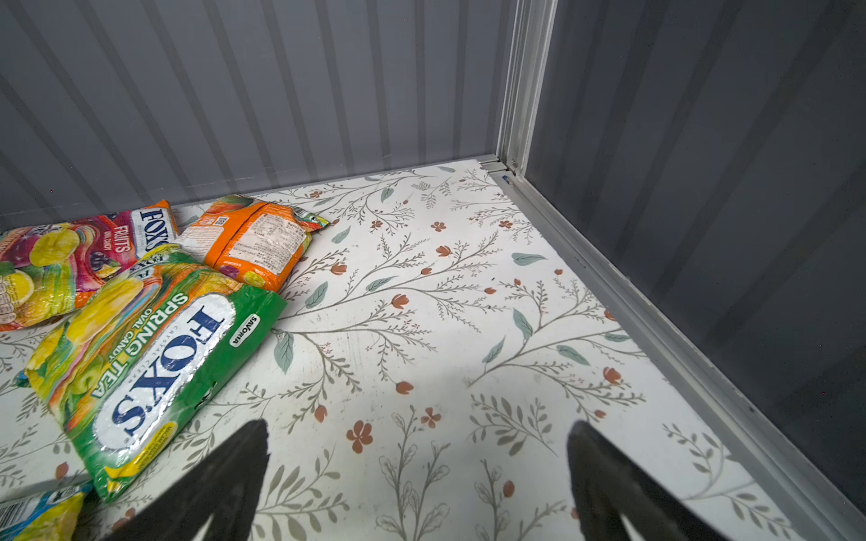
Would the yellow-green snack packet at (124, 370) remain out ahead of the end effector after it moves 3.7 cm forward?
Yes
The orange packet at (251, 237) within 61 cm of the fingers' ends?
Yes
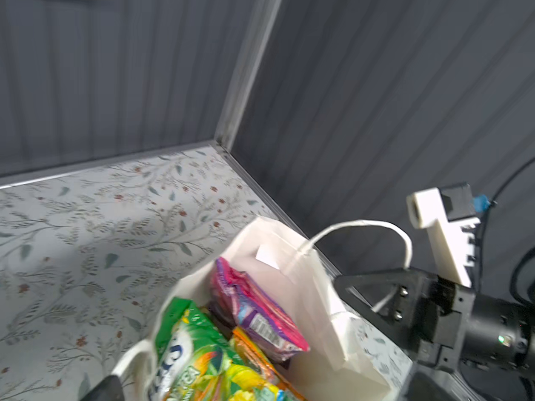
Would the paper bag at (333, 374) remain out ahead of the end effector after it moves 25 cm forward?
No
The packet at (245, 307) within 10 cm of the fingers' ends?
No
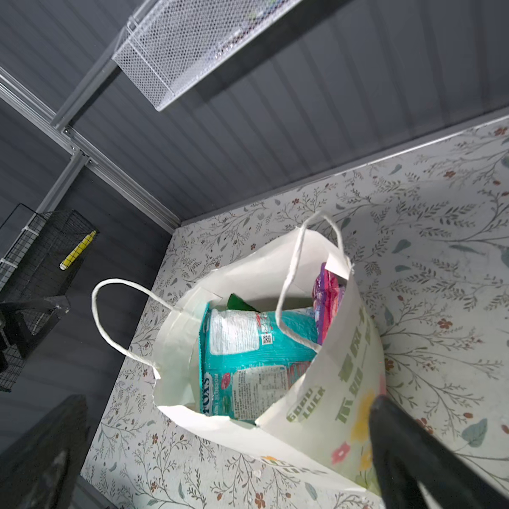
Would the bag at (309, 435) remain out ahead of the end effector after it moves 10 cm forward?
No
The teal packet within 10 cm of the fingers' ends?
No
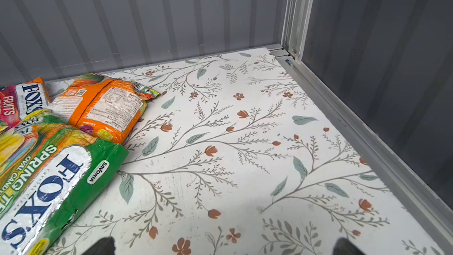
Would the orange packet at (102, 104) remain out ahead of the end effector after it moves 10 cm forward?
Yes
